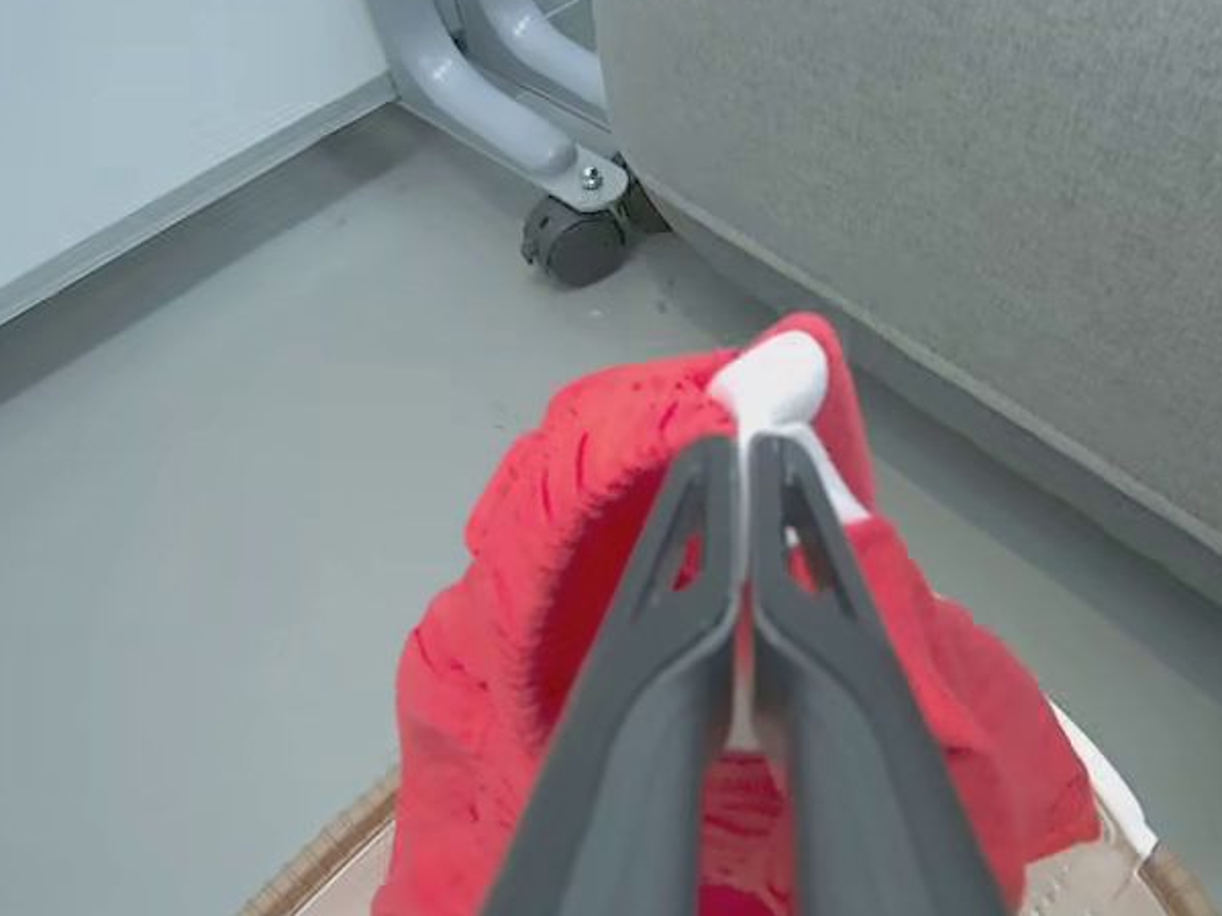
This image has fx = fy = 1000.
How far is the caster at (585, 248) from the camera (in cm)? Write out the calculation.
Real size ≈ 6.3 cm
Opposite edges: (523, 232), (622, 258)
Size in the image = √((622 - 523)² + (258 - 232)²) = 102 px
Depth = focal length × real size / size in the image = 1000 × 6.3 / 102 = 61.8 cm
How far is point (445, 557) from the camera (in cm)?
52.2
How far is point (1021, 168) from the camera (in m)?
0.337
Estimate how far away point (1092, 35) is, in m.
0.300
